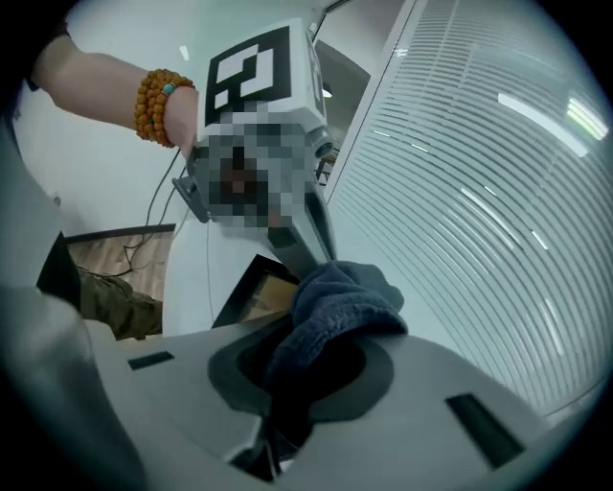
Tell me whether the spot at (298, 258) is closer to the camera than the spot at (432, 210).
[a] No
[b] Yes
[b]
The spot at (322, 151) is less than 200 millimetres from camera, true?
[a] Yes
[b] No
[a]
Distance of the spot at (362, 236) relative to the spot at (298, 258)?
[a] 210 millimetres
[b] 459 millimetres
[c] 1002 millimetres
[b]
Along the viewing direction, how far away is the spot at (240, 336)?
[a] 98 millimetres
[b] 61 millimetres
[b]
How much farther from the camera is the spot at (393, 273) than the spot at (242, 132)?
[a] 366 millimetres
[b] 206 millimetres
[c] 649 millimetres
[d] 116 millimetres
[a]
